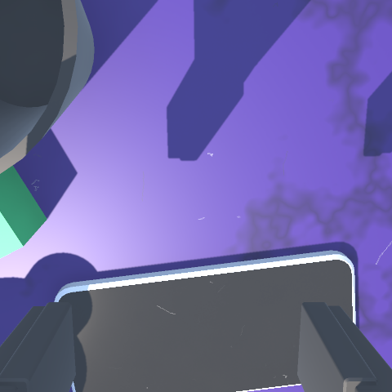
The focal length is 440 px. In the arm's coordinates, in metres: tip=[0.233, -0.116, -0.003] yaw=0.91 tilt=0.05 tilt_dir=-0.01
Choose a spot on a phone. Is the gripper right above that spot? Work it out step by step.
Phone: at (202, 324)
Going straight down, the gripper lands at: (181, 242)
Offset right in the picture: about 0.010 m
Offset up in the picture: about -0.039 m
Picture right, in the arm's axes = (cos(yaw), sin(yaw)) = (cos(0.91), sin(0.91)) = (0.614, 0.790)
Picture up, in the arm's axes = (-sin(yaw), cos(yaw)) = (-0.790, 0.614)
Move = offset right * picture right + offset up * picture up = 0.010 * (0.614, 0.790) + (-0.039) * (-0.790, 0.614) = (0.037, -0.016) m
Goal = tip + move = (0.233, -0.116) + (0.037, -0.016) = (0.270, -0.132) m
Distance to move = sqrt(0.037^2 + (-0.016)^2) = 0.040 m
Lined up (within 0.02 m)? 0.040 >= 0.02, so no
